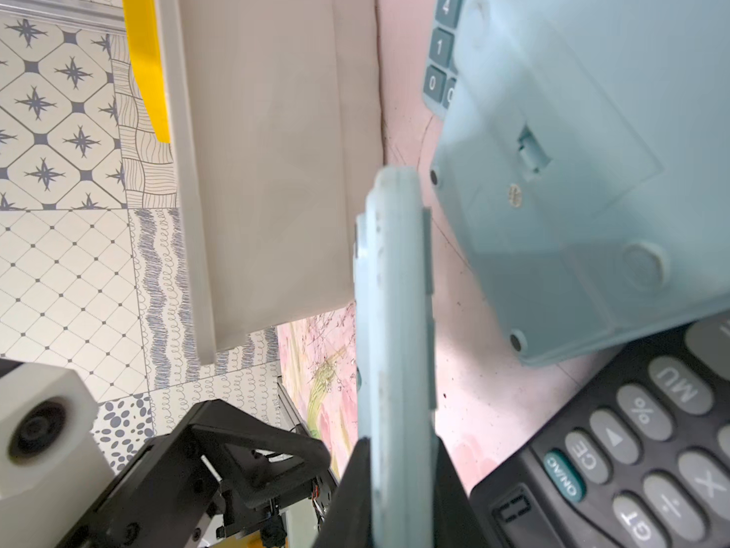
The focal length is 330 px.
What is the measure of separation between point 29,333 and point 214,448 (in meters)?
0.691

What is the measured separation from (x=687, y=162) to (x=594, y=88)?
0.091 ft

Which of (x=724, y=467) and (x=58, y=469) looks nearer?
(x=724, y=467)

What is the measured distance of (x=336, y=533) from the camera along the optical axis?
0.064 metres

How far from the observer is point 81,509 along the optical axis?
0.564 ft

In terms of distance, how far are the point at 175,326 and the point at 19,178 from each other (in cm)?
35.0

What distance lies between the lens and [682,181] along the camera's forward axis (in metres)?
0.067

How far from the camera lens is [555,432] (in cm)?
13.1

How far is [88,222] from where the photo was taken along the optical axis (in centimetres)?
68.7

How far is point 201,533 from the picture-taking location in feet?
0.683

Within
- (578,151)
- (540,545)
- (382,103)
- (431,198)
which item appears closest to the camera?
(578,151)

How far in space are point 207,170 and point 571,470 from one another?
22.0 cm

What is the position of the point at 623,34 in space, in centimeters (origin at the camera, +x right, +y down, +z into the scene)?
(6.3, -5.5, 7.4)

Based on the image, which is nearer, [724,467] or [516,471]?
[724,467]

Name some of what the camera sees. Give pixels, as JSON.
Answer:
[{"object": "calculator", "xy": [396, 308]}]

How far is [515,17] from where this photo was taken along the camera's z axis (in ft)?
0.303

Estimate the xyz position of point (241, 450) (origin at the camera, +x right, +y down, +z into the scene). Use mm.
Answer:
(-72, 97, 208)

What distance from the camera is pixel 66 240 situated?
676mm
